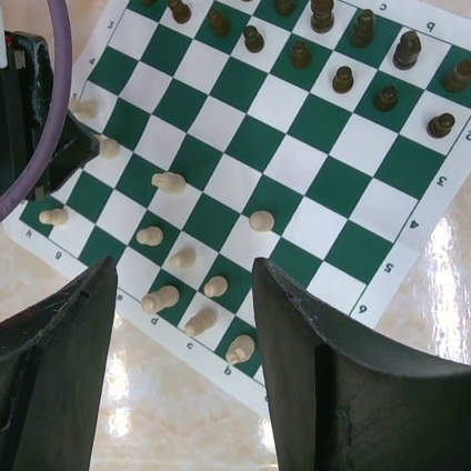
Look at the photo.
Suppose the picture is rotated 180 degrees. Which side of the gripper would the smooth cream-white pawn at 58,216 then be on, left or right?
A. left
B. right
B. right
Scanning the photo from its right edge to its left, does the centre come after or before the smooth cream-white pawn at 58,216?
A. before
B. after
A. before
